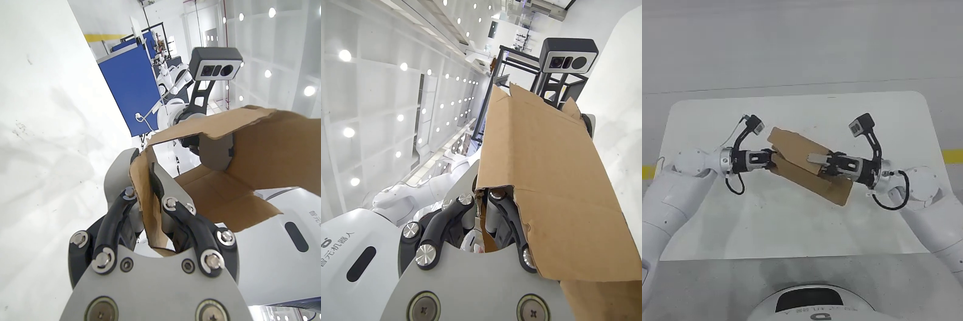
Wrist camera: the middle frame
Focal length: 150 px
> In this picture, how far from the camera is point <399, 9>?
2.45 m
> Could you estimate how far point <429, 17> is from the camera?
3.26 m
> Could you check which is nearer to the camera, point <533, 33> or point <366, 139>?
Point <366, 139>
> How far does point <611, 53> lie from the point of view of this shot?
0.39 m
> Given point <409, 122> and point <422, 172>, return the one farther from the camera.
Point <422, 172>
